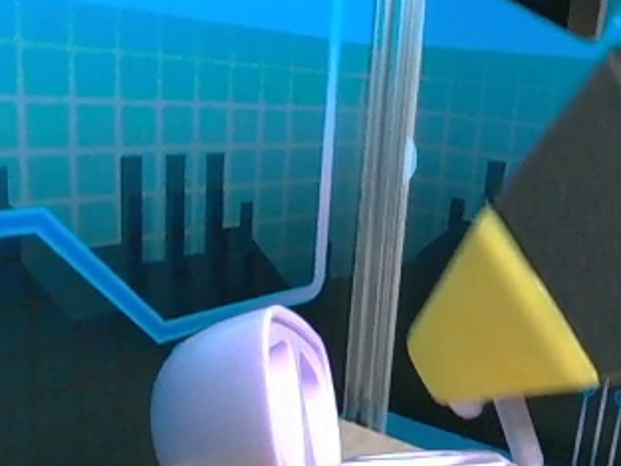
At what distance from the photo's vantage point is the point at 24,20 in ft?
1.754

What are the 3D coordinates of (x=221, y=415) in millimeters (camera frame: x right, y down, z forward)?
(-9, 19, 79)

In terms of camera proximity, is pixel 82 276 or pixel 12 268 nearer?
pixel 12 268

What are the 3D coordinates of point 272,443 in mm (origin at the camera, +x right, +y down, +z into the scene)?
(-4, 21, 76)

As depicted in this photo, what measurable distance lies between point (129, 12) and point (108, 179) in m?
0.122

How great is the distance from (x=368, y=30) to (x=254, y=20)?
160 mm

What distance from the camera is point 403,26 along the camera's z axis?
0.797 meters

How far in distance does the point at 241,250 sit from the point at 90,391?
0.183 meters

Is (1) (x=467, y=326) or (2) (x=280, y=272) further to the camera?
(2) (x=280, y=272)

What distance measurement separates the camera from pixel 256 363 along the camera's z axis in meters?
0.078

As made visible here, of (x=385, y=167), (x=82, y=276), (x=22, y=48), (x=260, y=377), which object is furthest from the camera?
(x=385, y=167)

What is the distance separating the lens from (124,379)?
638 millimetres

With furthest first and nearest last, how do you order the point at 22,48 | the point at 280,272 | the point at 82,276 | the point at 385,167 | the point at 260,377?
the point at 385,167 → the point at 280,272 → the point at 82,276 → the point at 22,48 → the point at 260,377

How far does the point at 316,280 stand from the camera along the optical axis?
813 mm

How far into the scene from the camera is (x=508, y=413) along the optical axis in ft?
0.516

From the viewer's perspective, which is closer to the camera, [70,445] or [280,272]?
[70,445]

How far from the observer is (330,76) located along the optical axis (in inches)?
30.59

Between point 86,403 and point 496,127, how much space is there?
0.456 metres

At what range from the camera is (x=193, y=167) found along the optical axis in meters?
0.662

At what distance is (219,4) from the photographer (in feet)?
2.150

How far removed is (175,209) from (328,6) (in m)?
0.256

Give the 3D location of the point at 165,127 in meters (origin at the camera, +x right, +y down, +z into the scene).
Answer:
(-0.111, -0.081, 0.634)

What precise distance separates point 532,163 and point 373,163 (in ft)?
2.310
